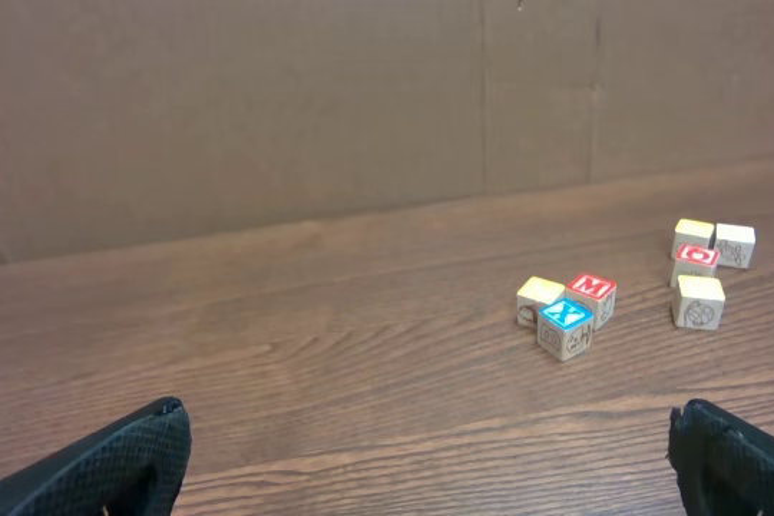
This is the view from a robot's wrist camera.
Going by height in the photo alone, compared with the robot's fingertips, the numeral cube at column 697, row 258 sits higher.
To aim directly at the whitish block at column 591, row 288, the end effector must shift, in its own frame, down.
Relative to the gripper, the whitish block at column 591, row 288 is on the right.
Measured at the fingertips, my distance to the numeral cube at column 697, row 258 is 38.0 centimetres.
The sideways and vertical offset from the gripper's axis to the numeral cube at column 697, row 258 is 23.1 centimetres to the right and 10.1 centimetres down.
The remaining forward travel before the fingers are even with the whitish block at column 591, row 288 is 25.4 centimetres.
